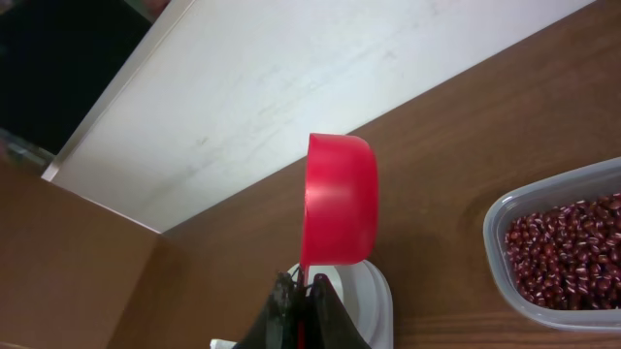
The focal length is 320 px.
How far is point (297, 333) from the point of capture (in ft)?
0.250

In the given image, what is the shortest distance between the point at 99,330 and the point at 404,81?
1.017 meters

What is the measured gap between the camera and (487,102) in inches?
18.05

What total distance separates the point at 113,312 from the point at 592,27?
1.226 m

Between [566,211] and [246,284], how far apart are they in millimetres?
502

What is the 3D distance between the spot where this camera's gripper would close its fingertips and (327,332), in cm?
3.5

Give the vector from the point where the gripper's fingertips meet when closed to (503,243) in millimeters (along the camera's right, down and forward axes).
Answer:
(172, 26, 180)

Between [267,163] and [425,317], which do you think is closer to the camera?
[425,317]

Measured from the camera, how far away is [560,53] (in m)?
0.421

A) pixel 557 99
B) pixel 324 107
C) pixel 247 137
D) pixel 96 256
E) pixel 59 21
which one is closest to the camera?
pixel 557 99

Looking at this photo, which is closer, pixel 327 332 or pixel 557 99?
pixel 327 332

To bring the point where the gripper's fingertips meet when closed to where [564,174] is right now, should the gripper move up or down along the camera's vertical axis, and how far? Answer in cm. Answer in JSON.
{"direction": "up", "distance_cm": 3.4}

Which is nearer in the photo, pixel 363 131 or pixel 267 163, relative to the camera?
pixel 363 131

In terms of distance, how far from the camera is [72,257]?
0.901 m

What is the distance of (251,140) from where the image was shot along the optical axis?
0.712m

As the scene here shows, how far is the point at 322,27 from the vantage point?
506mm

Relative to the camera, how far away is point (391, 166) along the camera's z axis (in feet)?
1.692

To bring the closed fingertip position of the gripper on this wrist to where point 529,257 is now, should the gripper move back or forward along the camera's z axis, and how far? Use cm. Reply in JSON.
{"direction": "forward", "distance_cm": 16.9}

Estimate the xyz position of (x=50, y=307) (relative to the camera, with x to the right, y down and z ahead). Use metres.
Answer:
(-0.677, 0.353, 0.822)

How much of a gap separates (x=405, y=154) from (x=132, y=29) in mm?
1280

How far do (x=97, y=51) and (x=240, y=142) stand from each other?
779 mm

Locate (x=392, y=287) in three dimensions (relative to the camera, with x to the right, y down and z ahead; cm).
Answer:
(10.5, 14.1, 39.1)

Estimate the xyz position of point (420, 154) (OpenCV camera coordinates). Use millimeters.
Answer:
(175, -30, 488)

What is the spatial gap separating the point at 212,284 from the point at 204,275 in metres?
0.060

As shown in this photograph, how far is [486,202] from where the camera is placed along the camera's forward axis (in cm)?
37.2

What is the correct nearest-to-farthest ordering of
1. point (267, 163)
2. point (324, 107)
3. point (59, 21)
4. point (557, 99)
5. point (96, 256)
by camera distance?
point (557, 99)
point (324, 107)
point (267, 163)
point (96, 256)
point (59, 21)

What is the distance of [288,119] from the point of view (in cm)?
65.6
